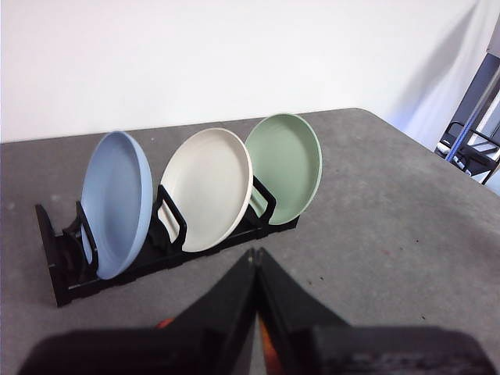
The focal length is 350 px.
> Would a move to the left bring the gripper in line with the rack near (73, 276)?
yes
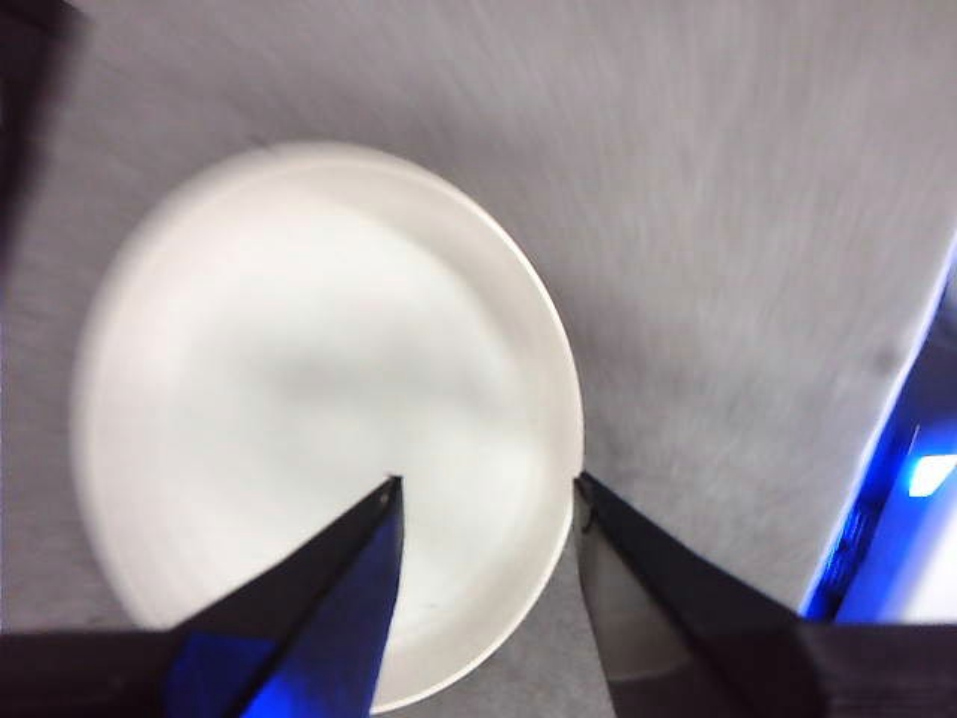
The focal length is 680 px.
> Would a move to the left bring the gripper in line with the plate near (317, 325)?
yes
